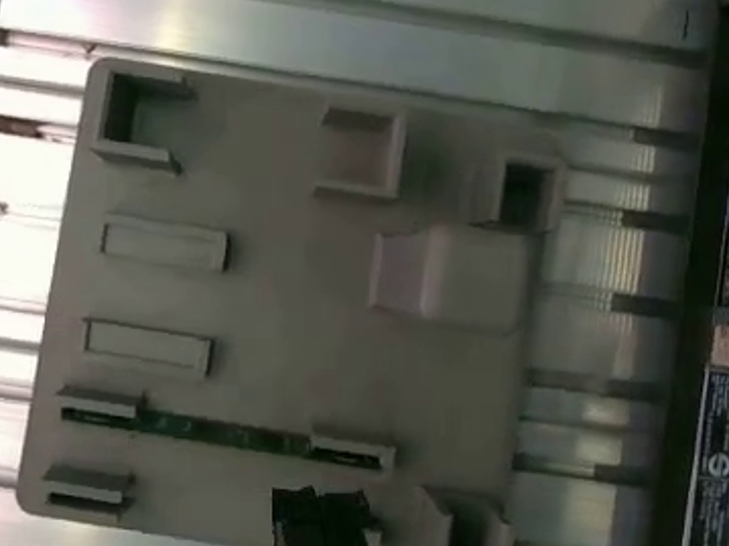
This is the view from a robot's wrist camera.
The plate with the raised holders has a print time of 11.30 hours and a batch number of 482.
Depth to pixel <102, 250>, please. I need it in centimeters.
In this image, the depth of pixel <102, 250> is roughly 33.8 centimetres.
Quick sanity check: the fixture plate near <273, 333> more than 60 centimetres out from the camera? Write 1 for yes and 0 for no.
0
Please determine how far apart pixel <488, 145> and the fixture plate near <273, 333> are. I need it in centimeters.
The distance separating pixel <488, 145> and the fixture plate near <273, 333> is roughly 13.0 centimetres.
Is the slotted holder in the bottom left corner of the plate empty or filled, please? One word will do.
Empty
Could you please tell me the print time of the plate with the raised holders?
The print time of the plate is 11.30 hours.
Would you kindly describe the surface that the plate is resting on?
It is resting on a shiny, grooved metal surface.
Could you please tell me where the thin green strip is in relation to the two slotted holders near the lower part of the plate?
Held between them
Depth reading at pixel <45, 67>? I need it in centimeters.
Seen from the camera, pixel <45, 67> lies at a depth of 35.0 centimetres.
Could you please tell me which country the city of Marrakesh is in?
Morocco
